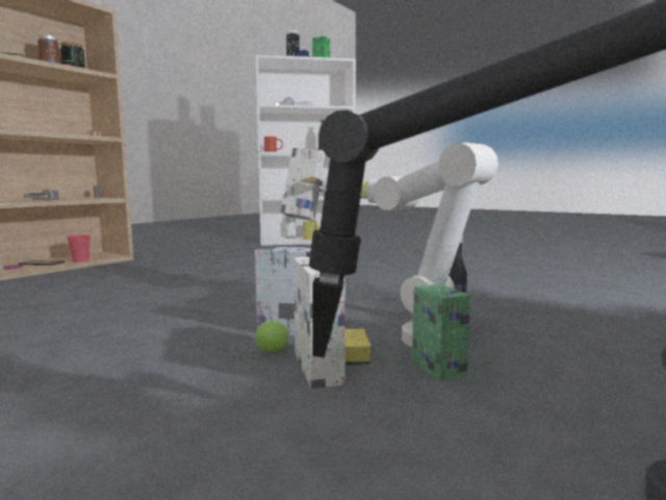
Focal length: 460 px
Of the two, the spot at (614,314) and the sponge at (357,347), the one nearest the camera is the sponge at (357,347).
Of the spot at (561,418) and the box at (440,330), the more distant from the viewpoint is the box at (440,330).
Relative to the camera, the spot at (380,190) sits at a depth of 113 cm.
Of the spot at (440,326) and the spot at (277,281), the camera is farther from the spot at (277,281).
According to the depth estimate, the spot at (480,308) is 130 cm from the camera.
